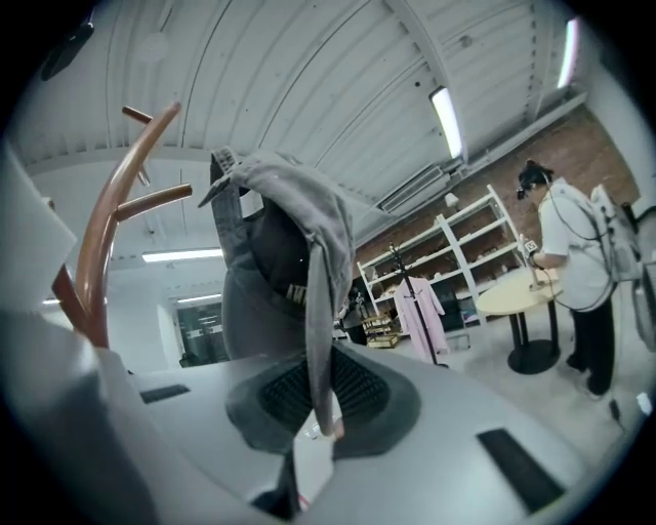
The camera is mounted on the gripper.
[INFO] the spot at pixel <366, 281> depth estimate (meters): 3.43
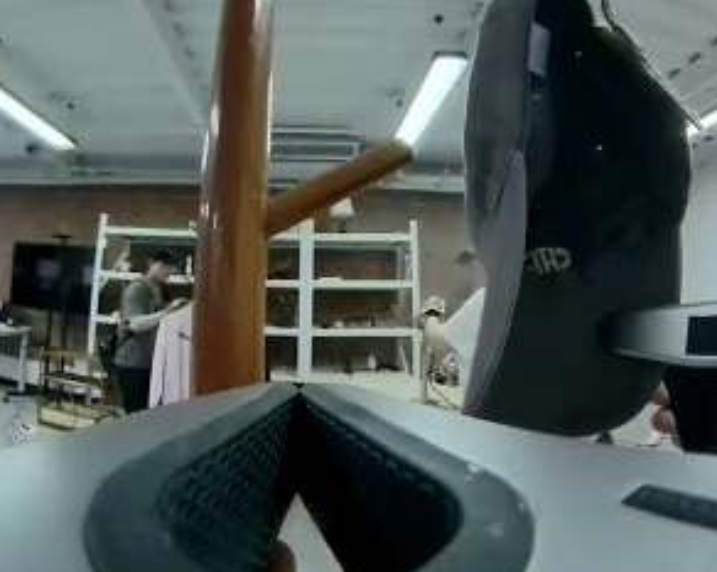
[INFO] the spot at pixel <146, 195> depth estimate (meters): 3.43
